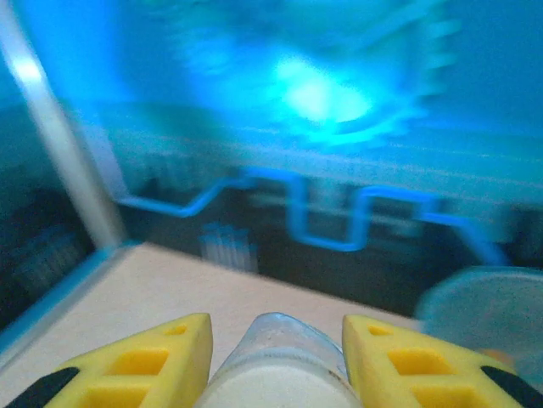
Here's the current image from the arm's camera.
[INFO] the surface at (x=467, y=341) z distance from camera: 38 cm
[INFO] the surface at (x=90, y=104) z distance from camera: 69 cm
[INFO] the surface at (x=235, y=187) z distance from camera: 66 cm
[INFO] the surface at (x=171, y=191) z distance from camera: 74 cm
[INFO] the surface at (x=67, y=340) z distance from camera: 68 cm
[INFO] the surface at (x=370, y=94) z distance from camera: 46 cm
